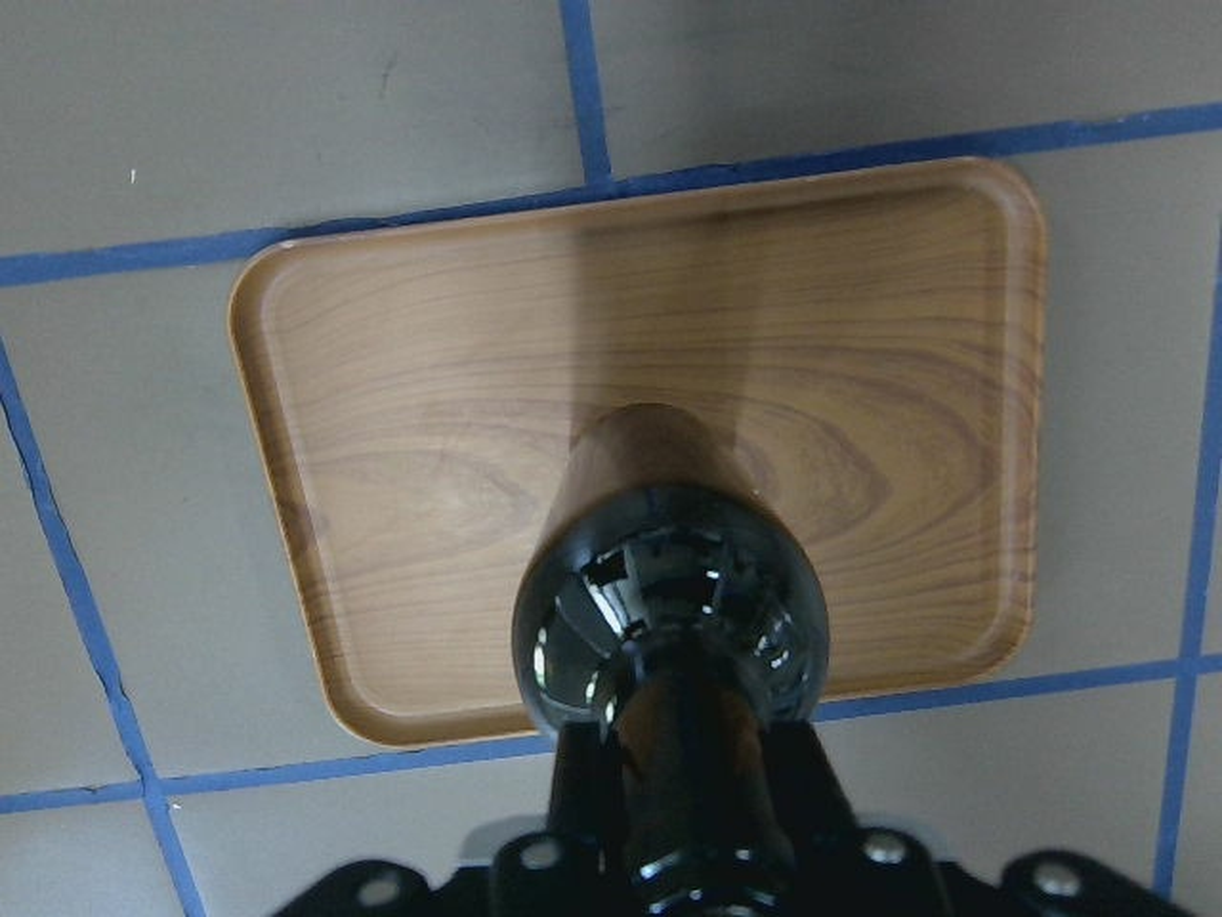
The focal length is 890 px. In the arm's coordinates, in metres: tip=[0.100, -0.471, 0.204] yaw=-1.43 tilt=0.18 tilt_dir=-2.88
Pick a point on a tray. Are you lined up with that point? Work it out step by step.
Tray: pixel (846, 323)
Spot straight below the gripper: (637, 453)
Offset right in the image ≈ 0.084 m
Offset up in the image ≈ 0.052 m
Image right, in the arm's axes = (cos(yaw), sin(yaw)) = (cos(-1.43), sin(-1.43)) = (0.140, -0.990)
Image up, in the arm's axes = (-sin(yaw), cos(yaw)) = (0.990, 0.140)
Move = offset right × image right + offset up × image up = 0.084 × (0.140, -0.990) + 0.052 × (0.990, 0.140) = (0.063, -0.076) m
New position = tip + move = (0.100, -0.471) + (0.063, -0.076) = (0.163, -0.547) m
Length of the move = √(0.063² + (-0.076)²) = 0.099 m
Lined up (within 0.02 m)? 0.099 ≥ 0.02, so no
